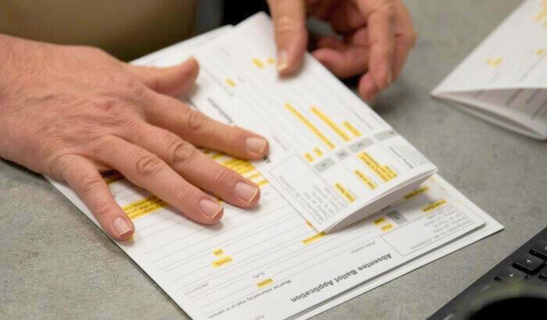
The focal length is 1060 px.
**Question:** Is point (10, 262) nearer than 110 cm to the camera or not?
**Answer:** Yes.

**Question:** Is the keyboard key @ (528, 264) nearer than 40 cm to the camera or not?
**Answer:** No.

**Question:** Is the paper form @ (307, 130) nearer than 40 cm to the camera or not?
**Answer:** No.

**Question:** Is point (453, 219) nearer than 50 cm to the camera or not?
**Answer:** No.

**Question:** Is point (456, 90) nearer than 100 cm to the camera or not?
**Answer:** Yes.

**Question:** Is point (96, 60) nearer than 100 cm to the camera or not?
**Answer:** Yes.

